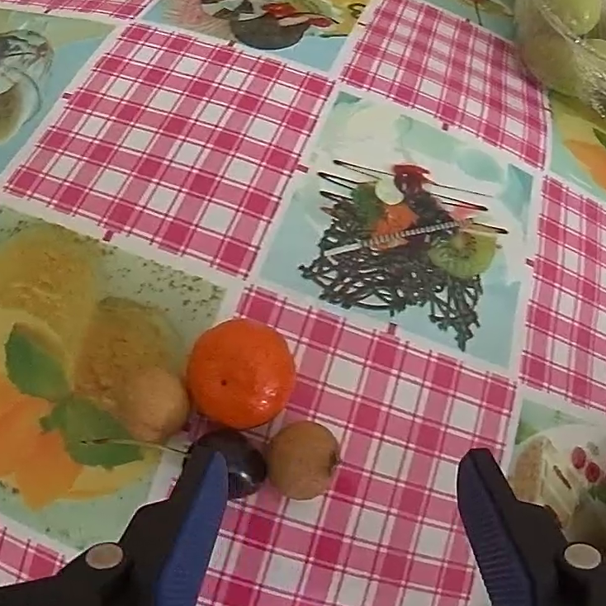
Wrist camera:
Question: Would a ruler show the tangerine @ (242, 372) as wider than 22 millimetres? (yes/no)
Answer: yes

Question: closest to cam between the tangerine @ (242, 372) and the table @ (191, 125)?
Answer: the tangerine

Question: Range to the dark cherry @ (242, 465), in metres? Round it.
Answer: approximately 0.16 metres

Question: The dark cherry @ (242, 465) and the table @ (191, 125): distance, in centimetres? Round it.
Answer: approximately 16 centimetres

